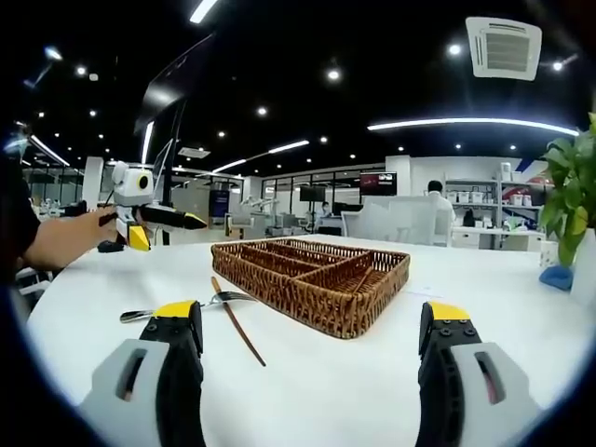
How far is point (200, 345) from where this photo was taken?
7.8cm

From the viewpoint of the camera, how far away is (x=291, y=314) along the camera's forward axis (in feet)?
0.68

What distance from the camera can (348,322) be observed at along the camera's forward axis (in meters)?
0.17

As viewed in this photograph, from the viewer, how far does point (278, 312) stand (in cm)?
21.5

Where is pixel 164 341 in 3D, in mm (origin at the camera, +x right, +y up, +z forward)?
(-61, -53, 54)

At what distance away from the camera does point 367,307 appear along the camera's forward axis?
0.18 m

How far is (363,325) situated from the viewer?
0.588ft

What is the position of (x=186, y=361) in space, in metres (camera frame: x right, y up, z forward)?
(-0.048, -0.058, 0.051)

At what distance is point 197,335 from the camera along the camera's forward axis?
78 mm

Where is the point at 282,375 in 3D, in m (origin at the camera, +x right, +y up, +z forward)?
(-0.020, -0.125, 0.117)

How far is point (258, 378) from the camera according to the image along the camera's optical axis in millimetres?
109

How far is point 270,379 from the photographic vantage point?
11.1cm
